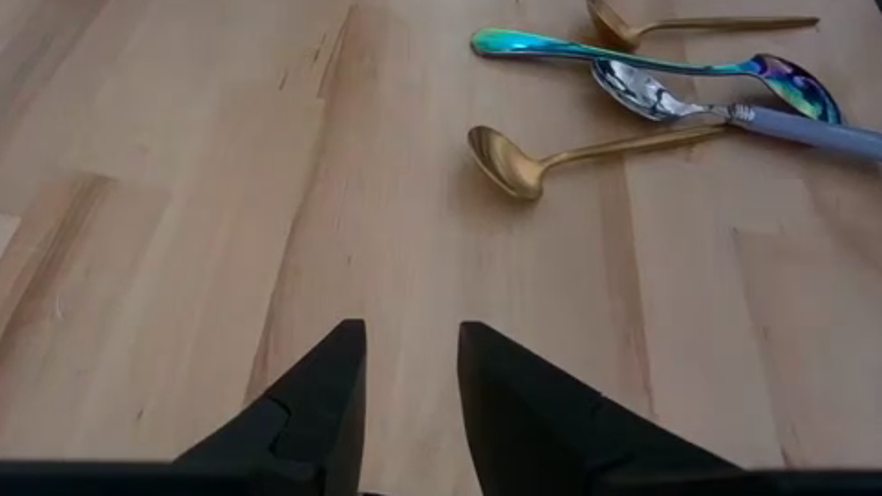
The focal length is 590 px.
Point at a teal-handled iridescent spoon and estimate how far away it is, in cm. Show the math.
Location: (791, 81)
Endpoints: (492, 29), (831, 95)
Size in the image = √((831 - 492)² + (95 - 29)²) = 345 px
Real size ≈ 18.0 cm
Distance = focal length · real size / size in the image = 590 · 18.0 / 345 = 30.8 cm
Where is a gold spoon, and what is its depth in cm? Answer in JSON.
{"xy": [621, 35], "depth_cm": 31.1}
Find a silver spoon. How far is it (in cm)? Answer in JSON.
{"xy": [628, 83], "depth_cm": 28.4}
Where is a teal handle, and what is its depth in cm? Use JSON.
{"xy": [498, 43], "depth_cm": 29.5}
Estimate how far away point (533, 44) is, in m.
0.295
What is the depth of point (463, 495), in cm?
18.0
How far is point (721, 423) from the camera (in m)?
0.208
